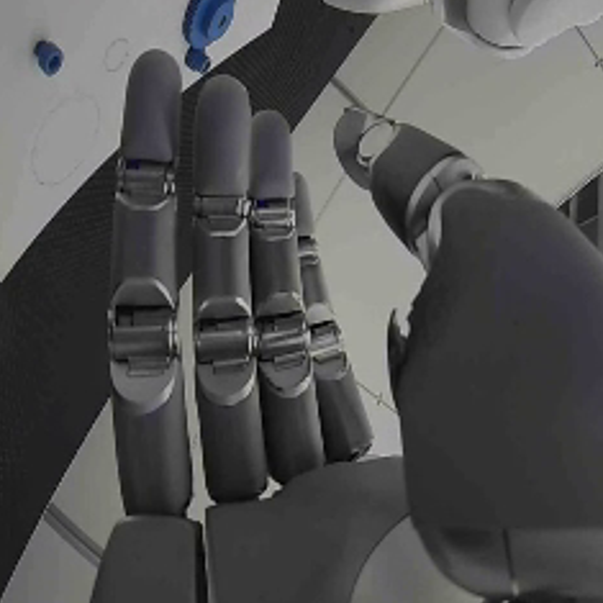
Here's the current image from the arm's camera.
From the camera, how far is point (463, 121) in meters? Around 1.479m
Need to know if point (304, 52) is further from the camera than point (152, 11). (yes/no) Yes
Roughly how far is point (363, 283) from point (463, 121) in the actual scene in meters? Around 0.854m
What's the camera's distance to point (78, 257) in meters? Around 0.349m
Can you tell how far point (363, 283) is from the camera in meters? Around 1.825m
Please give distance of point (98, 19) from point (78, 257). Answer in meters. Around 0.226m
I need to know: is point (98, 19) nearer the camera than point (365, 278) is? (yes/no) Yes
